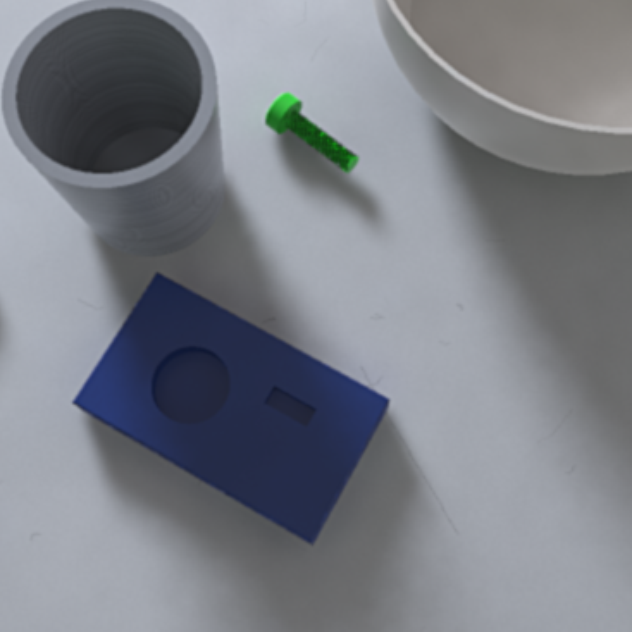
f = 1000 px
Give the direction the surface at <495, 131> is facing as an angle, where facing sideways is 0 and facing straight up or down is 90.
about 7 deg
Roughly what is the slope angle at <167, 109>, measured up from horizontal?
about 86 deg
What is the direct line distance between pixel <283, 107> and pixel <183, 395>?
about 8.4 centimetres
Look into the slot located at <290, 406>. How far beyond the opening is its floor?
about 0.3 centimetres
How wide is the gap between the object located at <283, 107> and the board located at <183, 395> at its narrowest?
about 5.1 centimetres
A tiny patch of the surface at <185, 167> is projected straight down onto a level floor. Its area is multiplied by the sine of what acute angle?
about 4 deg
